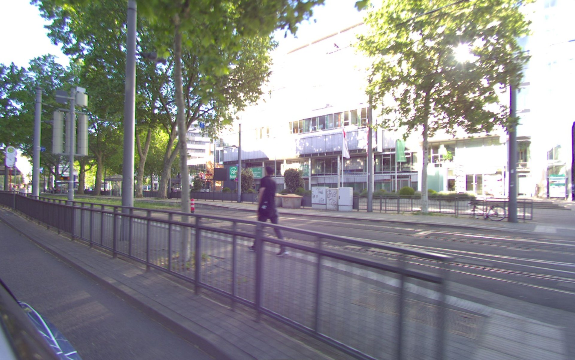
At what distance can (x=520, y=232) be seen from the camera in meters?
10.1

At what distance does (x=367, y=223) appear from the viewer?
1254 cm

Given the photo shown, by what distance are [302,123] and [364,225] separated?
39.2 m

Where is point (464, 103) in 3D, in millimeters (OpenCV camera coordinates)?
(8153, -3286, 13412)

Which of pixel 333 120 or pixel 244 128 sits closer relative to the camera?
pixel 333 120

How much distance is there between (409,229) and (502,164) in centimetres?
2954

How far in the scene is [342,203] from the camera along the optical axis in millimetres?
18252

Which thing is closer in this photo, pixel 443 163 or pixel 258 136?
pixel 443 163

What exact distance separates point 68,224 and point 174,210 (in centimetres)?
1275

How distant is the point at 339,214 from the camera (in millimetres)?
16510

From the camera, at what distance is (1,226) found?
10.8m

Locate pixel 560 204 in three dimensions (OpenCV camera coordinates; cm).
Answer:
(2577, 229, 2777)

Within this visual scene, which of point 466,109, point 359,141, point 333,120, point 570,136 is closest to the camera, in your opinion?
point 466,109

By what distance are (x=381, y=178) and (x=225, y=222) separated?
33939 mm

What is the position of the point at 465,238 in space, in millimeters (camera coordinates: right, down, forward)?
(5473, 1741, 8949)

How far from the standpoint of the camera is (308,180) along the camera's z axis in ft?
171

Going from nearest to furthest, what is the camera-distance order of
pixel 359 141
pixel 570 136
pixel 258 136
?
pixel 570 136 → pixel 359 141 → pixel 258 136

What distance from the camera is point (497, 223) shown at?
12.6 metres

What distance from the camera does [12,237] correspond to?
8.37 m

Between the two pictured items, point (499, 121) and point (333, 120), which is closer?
point (499, 121)

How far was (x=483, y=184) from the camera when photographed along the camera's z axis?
40.7 m

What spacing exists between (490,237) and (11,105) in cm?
2874

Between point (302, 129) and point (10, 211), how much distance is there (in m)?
40.3
